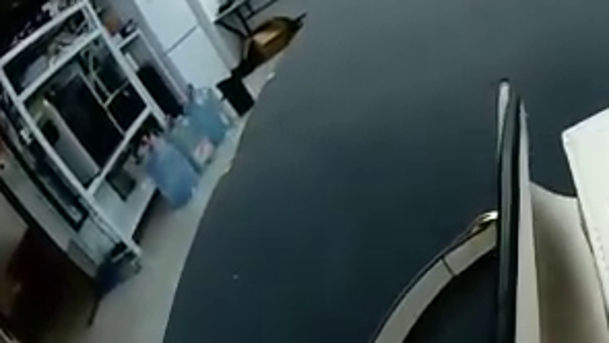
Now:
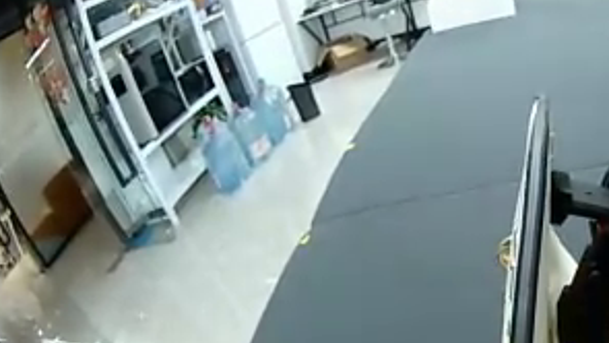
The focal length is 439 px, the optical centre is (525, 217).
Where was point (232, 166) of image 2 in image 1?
[179, 177]
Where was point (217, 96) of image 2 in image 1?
[150, 113]
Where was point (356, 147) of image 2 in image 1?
[276, 74]
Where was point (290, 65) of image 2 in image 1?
[215, 64]
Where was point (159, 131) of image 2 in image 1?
[101, 165]
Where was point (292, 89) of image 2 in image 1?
[221, 86]
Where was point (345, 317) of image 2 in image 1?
[273, 222]
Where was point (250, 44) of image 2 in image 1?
[172, 54]
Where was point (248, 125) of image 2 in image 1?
[185, 132]
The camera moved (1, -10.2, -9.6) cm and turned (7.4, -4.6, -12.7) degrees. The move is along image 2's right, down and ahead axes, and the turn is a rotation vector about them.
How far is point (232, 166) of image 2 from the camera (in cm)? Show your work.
Same point in image 1: (179, 177)
Lens distortion: too large to triangulate
Estimated depth ≈ 272.4 cm
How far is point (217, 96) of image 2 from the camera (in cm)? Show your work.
Same point in image 1: (150, 113)
Lens distortion: too large to triangulate
Estimated depth ≈ 328.9 cm
